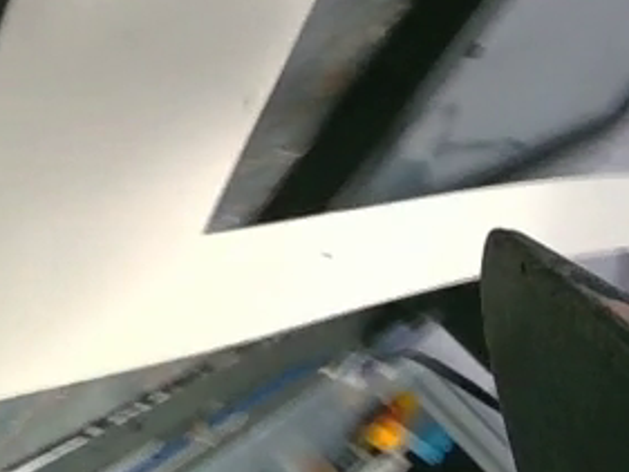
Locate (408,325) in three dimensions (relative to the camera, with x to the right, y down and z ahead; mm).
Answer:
(55, 53, 609)

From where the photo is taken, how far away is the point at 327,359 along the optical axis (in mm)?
525

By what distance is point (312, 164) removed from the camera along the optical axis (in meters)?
0.25

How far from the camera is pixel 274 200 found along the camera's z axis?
0.26m

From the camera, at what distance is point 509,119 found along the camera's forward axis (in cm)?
41.9

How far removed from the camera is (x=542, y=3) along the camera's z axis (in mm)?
311

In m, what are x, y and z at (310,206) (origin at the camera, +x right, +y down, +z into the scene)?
(-0.002, -0.008, 0.257)

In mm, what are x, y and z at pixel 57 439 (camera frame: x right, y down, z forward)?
(-74, 57, 276)

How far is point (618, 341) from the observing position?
0.329 feet

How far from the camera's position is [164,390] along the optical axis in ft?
1.07

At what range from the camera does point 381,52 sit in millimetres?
233

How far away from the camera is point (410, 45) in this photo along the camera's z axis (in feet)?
0.77
